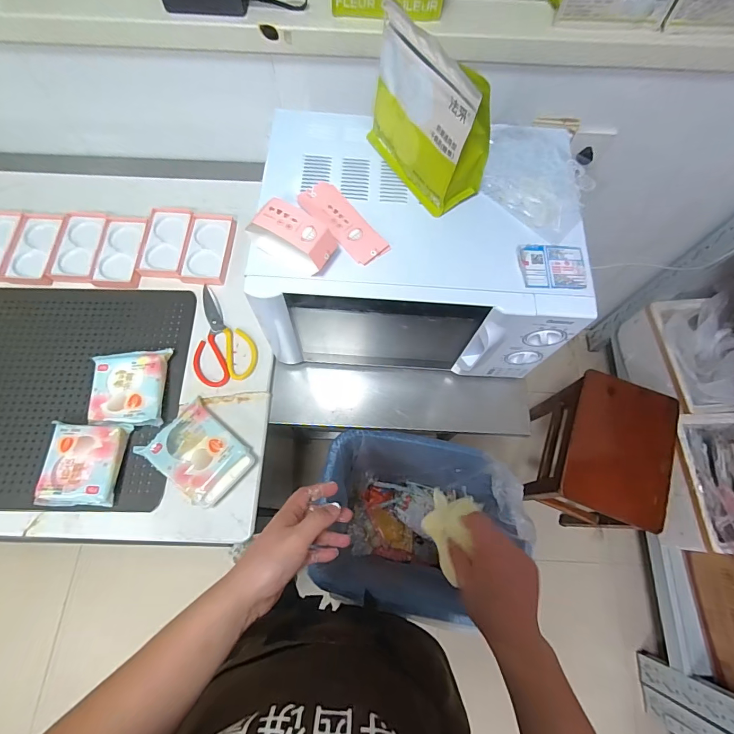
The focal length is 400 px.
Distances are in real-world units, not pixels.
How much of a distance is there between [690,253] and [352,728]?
4.555 ft

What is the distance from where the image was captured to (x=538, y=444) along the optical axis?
1.418 m

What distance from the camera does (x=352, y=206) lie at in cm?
53.8

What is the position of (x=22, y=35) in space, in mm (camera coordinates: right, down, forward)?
(-622, -598, 718)

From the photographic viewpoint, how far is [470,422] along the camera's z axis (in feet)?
2.461

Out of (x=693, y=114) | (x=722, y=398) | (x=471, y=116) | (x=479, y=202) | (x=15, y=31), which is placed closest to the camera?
(x=471, y=116)

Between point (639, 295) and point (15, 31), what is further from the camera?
point (639, 295)

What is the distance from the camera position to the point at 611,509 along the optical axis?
1.074 m

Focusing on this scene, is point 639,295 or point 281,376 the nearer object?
point 281,376

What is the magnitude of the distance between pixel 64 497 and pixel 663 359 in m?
1.523

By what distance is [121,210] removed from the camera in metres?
0.860

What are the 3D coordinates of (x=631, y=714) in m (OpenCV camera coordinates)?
(0.824, 1.083, 1.238)

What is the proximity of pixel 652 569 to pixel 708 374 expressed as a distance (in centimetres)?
63.1

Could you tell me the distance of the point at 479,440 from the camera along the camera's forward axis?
150.3cm

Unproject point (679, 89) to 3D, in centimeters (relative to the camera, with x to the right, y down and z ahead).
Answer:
(62.2, -55.2, 79.1)

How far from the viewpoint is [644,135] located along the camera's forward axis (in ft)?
2.942

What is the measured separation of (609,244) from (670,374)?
43.6 centimetres

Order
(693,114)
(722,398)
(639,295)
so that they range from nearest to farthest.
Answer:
(693,114), (722,398), (639,295)

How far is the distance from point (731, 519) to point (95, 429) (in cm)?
142.4

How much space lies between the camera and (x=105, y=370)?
657 mm

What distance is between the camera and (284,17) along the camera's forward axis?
66.3cm

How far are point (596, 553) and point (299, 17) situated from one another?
169.8 centimetres

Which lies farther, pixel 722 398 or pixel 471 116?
pixel 722 398
